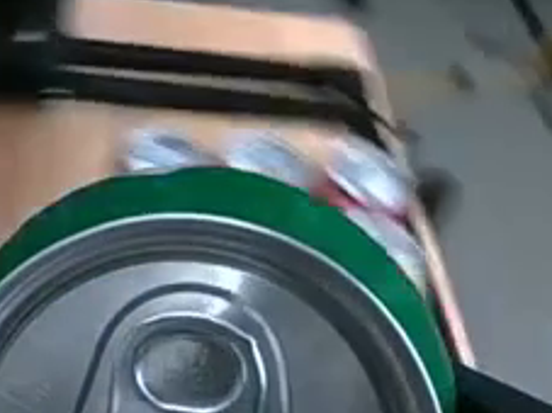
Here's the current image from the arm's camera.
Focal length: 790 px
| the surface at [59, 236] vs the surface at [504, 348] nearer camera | The surface at [59, 236] |
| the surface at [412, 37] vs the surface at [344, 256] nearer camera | The surface at [344, 256] |
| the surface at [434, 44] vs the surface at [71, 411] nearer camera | The surface at [71, 411] |
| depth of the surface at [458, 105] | 2.42 m |
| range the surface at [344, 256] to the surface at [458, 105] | 2.41 m |
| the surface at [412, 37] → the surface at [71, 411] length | 2.61 m |
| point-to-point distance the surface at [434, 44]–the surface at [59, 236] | 2.63 m |
